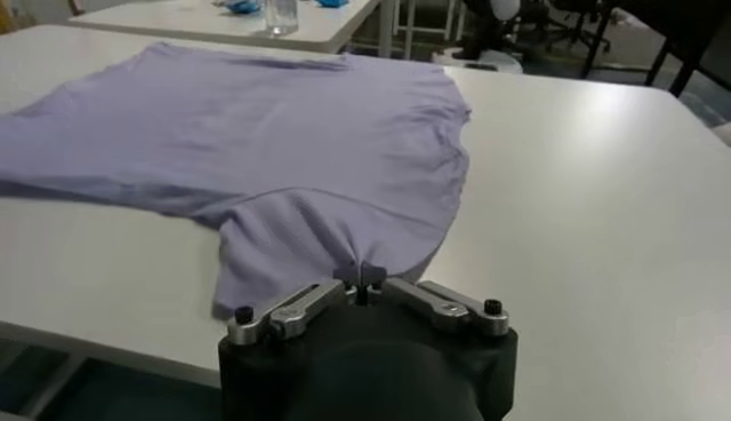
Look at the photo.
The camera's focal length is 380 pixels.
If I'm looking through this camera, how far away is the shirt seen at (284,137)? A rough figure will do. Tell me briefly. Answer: Depth: 446mm.
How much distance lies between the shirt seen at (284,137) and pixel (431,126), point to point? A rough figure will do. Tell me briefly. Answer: Straight line: 183mm.
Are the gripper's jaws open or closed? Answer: The gripper's jaws are closed, pinching the fabric.
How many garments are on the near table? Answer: Just one
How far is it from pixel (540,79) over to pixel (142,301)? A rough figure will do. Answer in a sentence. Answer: It comes to 647mm.
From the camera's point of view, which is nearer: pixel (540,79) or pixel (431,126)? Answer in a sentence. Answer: That's pixel (431,126).
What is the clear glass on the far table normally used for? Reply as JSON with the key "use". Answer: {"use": "holding drinks"}
